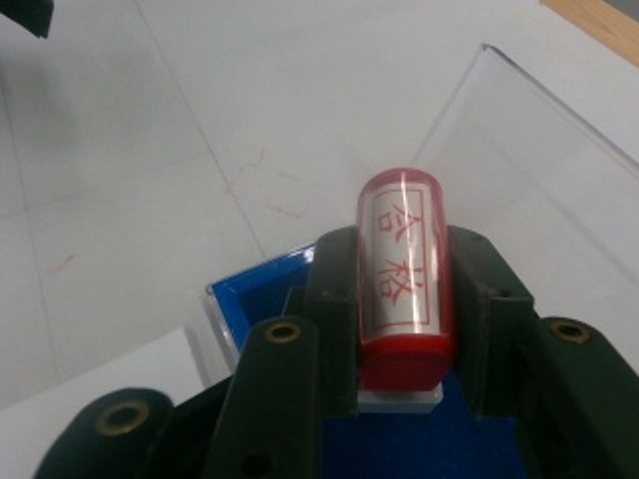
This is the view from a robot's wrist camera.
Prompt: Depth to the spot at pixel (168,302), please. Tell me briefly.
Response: Roughly 19.4 cm from the viewpoint.

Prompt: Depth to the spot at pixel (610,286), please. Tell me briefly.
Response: Roughly 19.3 cm from the viewpoint.

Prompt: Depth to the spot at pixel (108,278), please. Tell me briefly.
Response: Roughly 20.1 cm from the viewpoint.

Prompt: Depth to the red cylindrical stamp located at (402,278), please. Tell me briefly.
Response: Roughly 8.7 cm from the viewpoint.

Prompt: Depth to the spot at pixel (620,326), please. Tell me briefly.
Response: Roughly 18.2 cm from the viewpoint.

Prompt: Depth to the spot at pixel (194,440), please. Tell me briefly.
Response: Roughly 6.6 cm from the viewpoint.

